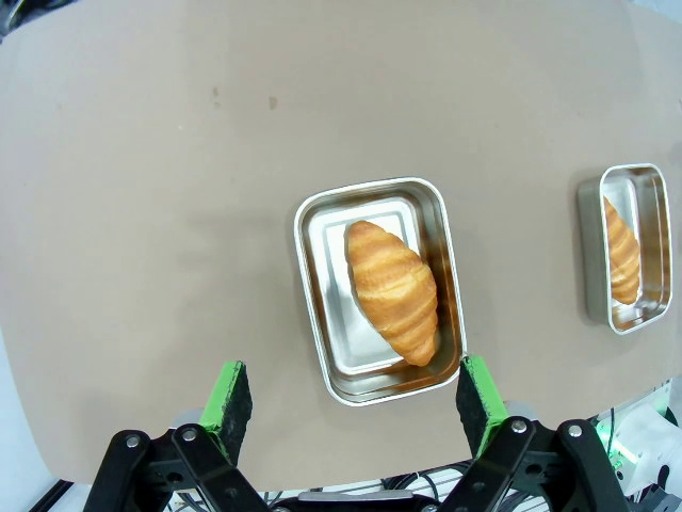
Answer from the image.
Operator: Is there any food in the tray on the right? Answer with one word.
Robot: Yes
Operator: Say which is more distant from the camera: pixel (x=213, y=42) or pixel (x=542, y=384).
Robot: Pixel (x=542, y=384).
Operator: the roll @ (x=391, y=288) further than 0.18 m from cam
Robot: Yes.
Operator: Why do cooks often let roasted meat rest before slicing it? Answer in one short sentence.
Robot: Resting helps the meat keep more of its juices when it is cut.
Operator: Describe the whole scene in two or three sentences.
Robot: Two shiny metal trays sit on a plain beige surface, each with a golden-brown croissant inside. One tray is near the middle and the other is over on the right. A black gripper with green on its fingers reaches in from the bottom of the view.
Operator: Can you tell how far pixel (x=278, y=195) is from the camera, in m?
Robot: Pixel (x=278, y=195) sits about 0.36 m away.
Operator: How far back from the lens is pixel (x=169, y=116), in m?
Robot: Its depth is about 0.34 m.
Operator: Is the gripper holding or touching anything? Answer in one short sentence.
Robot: The gripper's fingers are open with nothing held between them, though the right one is very close to the edge of the middle tray.
